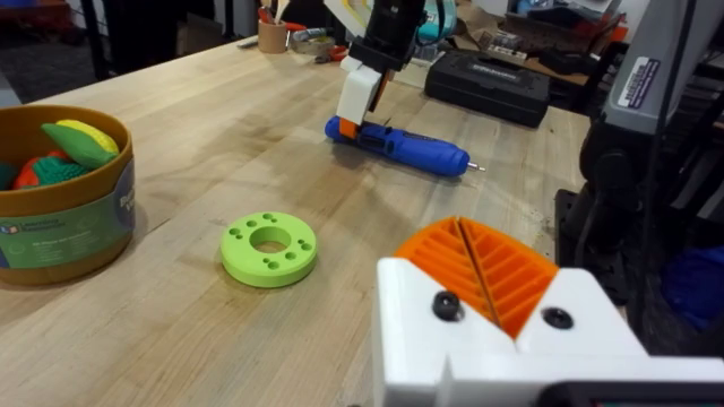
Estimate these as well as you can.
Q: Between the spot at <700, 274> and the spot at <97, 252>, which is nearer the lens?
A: spot at <97, 252>
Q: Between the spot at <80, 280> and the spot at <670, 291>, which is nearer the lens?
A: spot at <80, 280>
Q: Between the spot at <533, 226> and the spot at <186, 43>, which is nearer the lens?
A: spot at <533, 226>
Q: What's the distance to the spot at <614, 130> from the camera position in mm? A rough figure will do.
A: 398
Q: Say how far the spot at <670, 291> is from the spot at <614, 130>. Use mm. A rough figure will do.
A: 1496
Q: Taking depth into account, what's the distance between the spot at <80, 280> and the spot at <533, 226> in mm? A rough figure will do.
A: 472
